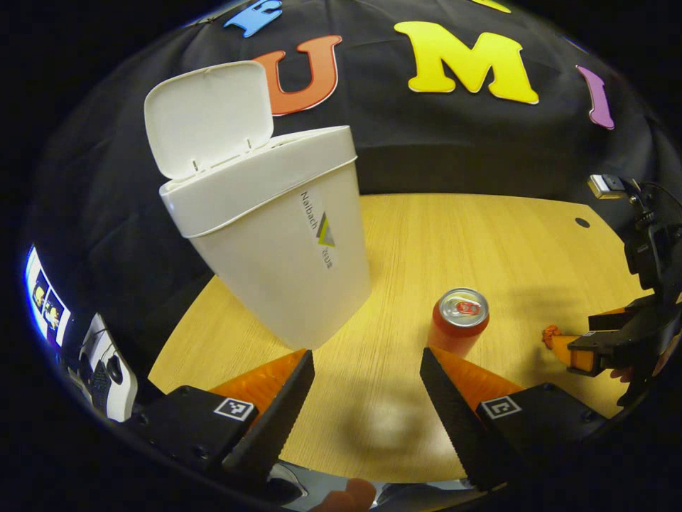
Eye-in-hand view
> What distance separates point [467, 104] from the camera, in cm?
34.6 cm
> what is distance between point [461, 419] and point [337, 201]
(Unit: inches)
8.9 in
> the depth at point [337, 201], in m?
0.229 m
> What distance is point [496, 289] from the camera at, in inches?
12.1 in
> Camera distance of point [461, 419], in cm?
6.3 cm
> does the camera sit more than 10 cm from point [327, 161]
yes
